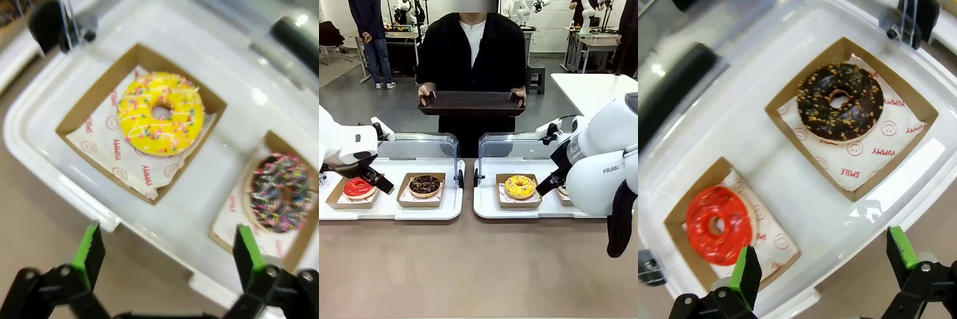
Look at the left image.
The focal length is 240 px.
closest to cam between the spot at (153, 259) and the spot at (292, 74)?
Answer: spot at (153, 259)
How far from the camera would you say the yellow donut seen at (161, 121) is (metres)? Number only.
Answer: 0.244
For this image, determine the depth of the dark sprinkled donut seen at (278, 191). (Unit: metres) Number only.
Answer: 0.241
